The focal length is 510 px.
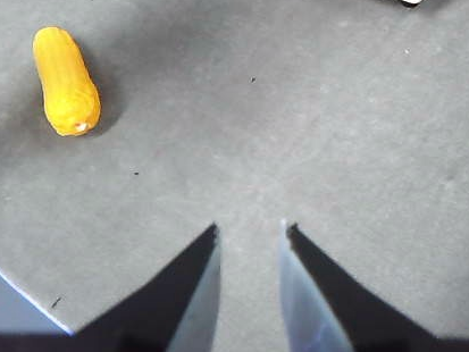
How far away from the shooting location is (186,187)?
0.42m

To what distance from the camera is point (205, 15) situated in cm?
51.3

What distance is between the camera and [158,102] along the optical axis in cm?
46.9

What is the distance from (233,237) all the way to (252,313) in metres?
0.06

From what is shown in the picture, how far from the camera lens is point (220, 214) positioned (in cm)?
40.9

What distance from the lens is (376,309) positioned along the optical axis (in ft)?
0.29

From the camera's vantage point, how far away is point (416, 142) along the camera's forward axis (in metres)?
0.41

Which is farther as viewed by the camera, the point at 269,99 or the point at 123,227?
the point at 269,99

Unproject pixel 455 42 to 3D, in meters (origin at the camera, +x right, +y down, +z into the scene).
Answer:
(0.200, -0.121, 0.452)

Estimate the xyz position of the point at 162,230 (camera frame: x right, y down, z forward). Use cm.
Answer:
(-5.6, 4.3, 41.0)

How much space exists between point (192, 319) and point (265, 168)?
0.34 metres

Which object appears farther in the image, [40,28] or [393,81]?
[40,28]

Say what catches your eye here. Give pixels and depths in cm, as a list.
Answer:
- yellow corn cob (67, 81): 44.8 cm

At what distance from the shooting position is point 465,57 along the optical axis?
442 millimetres

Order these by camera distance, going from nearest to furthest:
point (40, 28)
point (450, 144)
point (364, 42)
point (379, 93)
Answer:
1. point (450, 144)
2. point (379, 93)
3. point (364, 42)
4. point (40, 28)

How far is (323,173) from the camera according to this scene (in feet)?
1.35

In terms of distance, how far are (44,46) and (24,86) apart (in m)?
0.05

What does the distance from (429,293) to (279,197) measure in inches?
5.04
